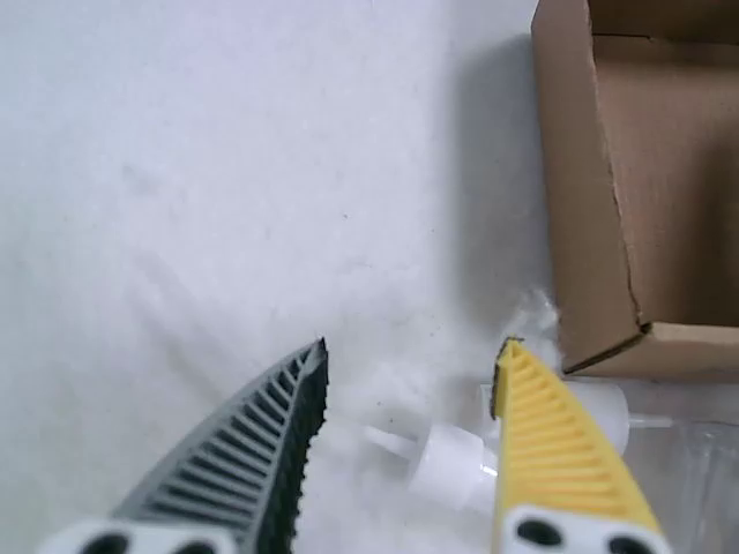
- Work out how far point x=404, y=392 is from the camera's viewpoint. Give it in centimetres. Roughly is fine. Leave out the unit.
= 21
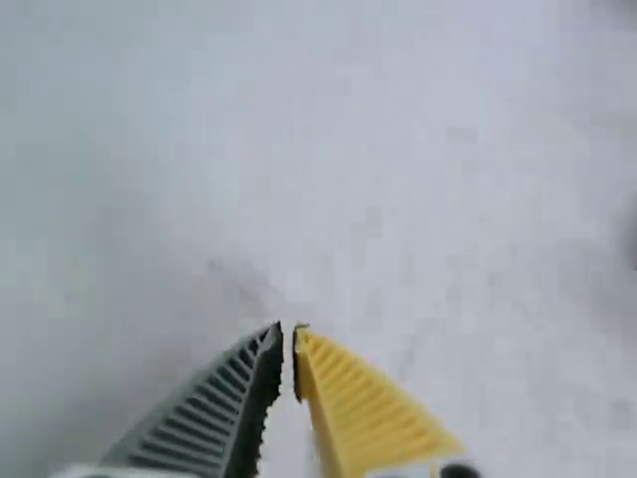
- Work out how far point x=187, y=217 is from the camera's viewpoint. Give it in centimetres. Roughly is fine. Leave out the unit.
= 22
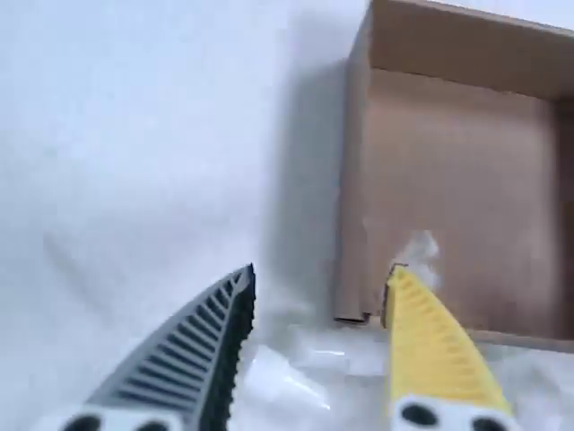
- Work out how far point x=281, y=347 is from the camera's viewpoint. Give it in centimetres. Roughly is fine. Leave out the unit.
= 21
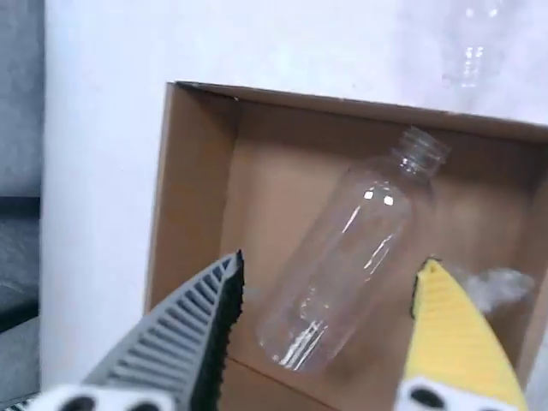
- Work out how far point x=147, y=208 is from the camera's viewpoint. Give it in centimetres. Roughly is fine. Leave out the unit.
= 28
